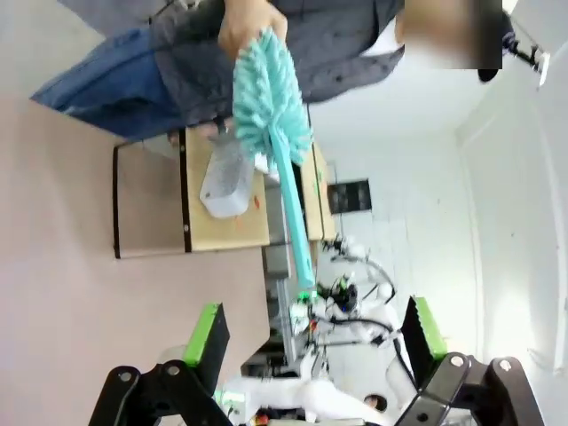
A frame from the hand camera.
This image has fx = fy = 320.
Which is at less depth: the shelf at pixel (x=231, y=232) or the duster at pixel (x=270, y=98)?
The duster.
depth of the spot at pixel (x=110, y=138)
Roughly 0.5 m.
is the spot at pixel (x=542, y=307) nearer to camera compared to the spot at pixel (x=357, y=371)
Write 1 for yes and 0 for no.
1
Checking: how far is the spot at pixel (x=497, y=211) from my camera right now?
Roughly 2.6 m.
Report the point-to-point distance between the shelf at pixel (x=231, y=232) and the duster at pixel (x=270, y=98).
Roughly 0.4 m.
Where along the depth axis is the spot at pixel (x=484, y=118), counting from the camera?
Roughly 2.5 m.
Has the spot at pixel (x=52, y=147) got more than 0.2 m of space between it and the camera? Write 1 for yes and 0 for no.
1
What distance is the spot at pixel (x=409, y=108) from the camera at?
Roughly 2.9 m.
